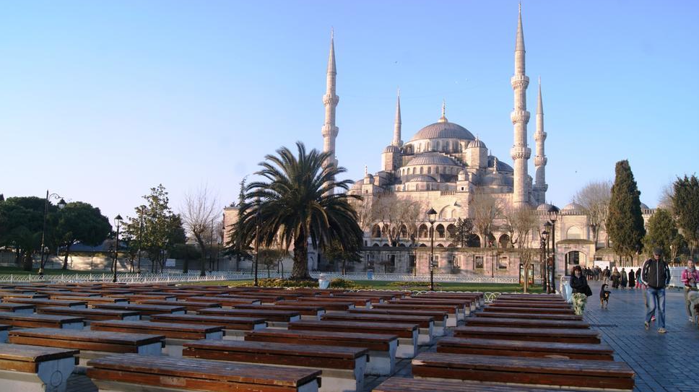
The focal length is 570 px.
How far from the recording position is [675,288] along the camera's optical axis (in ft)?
94.1

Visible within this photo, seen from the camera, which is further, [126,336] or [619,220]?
[619,220]

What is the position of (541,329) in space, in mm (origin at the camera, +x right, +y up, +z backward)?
(2091, -1453, -6228)

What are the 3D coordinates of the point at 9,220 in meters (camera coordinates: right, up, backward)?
(-25.89, -1.87, -43.26)

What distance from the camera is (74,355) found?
15.8 ft

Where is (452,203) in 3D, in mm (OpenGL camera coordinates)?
(13204, -933, -73553)

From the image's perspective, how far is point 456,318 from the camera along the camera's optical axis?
10.4m

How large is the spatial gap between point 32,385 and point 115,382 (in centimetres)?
89

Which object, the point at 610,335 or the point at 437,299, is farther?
the point at 437,299

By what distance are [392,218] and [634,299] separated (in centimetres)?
4505

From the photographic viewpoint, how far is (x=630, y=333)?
32.9 feet

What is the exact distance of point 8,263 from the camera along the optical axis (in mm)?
51689

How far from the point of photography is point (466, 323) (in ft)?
23.1

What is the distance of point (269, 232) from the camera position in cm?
2376

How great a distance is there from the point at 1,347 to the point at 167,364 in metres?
1.67

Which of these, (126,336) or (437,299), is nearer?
(126,336)

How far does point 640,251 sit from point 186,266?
34.6m

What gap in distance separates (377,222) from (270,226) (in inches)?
1813

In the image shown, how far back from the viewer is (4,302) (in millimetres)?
9889

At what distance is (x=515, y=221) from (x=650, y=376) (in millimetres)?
49914

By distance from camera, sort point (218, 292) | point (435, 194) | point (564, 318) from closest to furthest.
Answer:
point (564, 318) → point (218, 292) → point (435, 194)

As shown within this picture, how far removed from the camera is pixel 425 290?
22238mm

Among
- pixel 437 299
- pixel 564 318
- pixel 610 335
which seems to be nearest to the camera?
pixel 564 318
